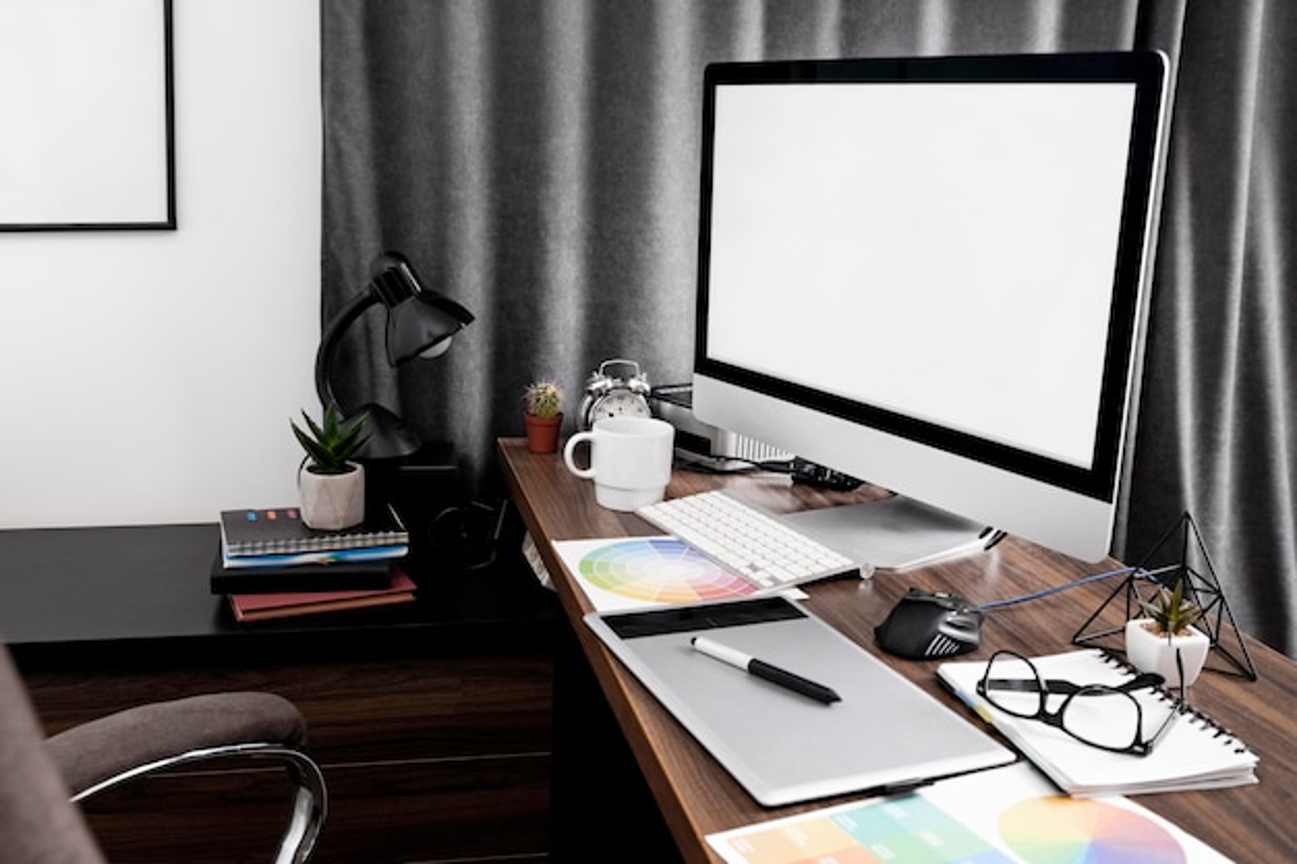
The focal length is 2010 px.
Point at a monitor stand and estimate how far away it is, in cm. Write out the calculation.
Pixel: (894, 533)
Edge pixels: (780, 516), (993, 539)
Apparent span = √((993 - 780)² + (539 - 516)²) = 214 px
Actual span ≈ 19.7 cm
Distance from the camera = focal length × actual span / apparent span = 2010 × 19.7 / 214 = 185.0 cm
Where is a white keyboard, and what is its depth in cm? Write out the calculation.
Pixel: (746, 539)
Edge pixels: (641, 508), (856, 574)
Apparent span = √((856 - 641)² + (574 - 508)²) = 225 px
Actual span ≈ 20.1 cm
Distance from the camera = focal length × actual span / apparent span = 2010 × 20.1 / 225 = 179.6 cm
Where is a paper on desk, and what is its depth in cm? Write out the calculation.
Pixel: (647, 572)
Edge pixels: (562, 560), (804, 595)
Apparent span = √((804 - 562)² + (595 - 560)²) = 245 px
Actual span ≈ 21.0 cm
Distance from the camera = focal length × actual span / apparent span = 2010 × 21.0 / 245 = 172.3 cm
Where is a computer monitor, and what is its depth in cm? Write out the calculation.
Pixel: (933, 284)
Edge pixels: (891, 61), (983, 541)
Apparent span = √((983 - 891)² + (541 - 61)²) = 489 px
Actual span ≈ 42.0 cm
Distance from the camera = focal length × actual span / apparent span = 2010 × 42.0 / 489 = 172.6 cm
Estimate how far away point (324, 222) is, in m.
2.244
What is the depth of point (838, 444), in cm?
185.0
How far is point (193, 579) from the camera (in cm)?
208.5
